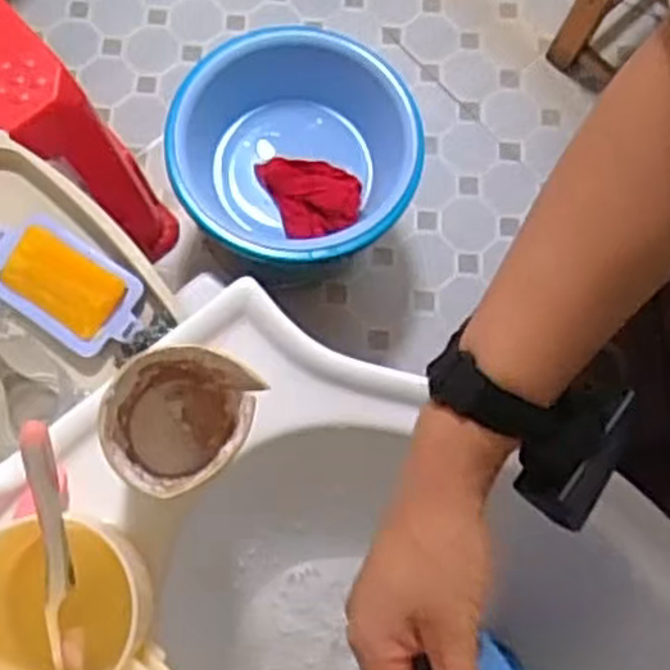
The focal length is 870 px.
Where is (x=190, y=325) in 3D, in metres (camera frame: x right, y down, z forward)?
(-0.087, -0.008, 0.521)

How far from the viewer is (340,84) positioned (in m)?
1.176

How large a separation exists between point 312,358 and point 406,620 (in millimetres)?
169

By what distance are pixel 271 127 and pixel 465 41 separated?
1.587 feet

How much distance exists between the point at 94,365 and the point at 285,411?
0.273 metres

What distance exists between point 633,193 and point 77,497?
337 mm

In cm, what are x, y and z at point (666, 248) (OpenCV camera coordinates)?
(15.0, -4.1, 40.0)

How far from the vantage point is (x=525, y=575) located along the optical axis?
1.790 feet

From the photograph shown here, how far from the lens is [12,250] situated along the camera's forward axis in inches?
28.31

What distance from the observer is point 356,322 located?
134.4 cm

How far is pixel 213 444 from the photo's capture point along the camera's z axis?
0.510 meters

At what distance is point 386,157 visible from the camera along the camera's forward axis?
3.996 feet

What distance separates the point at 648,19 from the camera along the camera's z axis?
1.468 metres

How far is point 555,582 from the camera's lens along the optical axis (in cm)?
54.3

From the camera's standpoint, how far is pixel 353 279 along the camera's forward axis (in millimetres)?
1361

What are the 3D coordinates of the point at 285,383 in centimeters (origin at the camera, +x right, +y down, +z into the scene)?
(-3.0, 2.6, 52.7)

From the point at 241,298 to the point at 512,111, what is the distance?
3.436 feet
